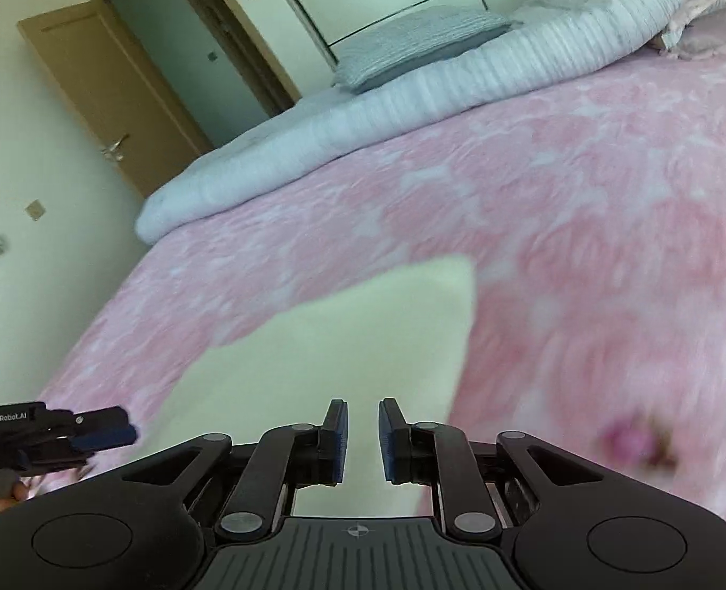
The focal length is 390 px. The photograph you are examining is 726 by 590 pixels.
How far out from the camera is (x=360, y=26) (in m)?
1.498

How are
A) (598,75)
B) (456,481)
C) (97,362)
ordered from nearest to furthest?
(456,481)
(598,75)
(97,362)

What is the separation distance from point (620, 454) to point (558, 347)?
0.266ft

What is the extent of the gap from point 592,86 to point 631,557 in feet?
2.205

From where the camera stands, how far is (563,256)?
10.85 inches

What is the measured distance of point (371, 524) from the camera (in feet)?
0.189

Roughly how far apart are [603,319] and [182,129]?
203.3 centimetres

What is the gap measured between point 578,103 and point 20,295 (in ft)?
6.261

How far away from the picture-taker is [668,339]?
17.8cm

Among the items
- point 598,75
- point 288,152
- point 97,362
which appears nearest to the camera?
point 598,75

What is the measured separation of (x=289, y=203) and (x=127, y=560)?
712mm

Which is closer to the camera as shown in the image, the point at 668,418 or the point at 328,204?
the point at 668,418

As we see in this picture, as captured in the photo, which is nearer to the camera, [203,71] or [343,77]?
[343,77]

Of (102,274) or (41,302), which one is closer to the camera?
(41,302)

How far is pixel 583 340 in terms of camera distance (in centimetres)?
21.2

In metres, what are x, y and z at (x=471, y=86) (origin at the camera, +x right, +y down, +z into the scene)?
(0.186, -0.358, 0.604)

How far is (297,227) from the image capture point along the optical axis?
0.619m

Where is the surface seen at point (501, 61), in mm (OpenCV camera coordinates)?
(234, -396, 565)

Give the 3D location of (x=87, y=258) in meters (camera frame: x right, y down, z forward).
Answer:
(-1.251, -0.190, 1.517)

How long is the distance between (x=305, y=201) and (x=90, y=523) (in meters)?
0.669

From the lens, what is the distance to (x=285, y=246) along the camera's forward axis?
0.593 meters

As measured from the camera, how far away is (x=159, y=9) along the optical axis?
6.311 ft

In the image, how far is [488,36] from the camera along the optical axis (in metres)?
0.626
